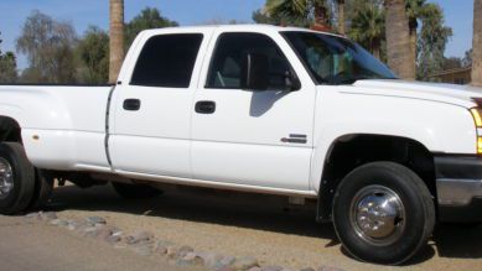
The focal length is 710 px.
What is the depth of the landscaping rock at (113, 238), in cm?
696.5
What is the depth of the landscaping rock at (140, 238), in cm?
690.4
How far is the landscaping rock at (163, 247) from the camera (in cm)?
649.6
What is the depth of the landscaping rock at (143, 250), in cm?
647.3
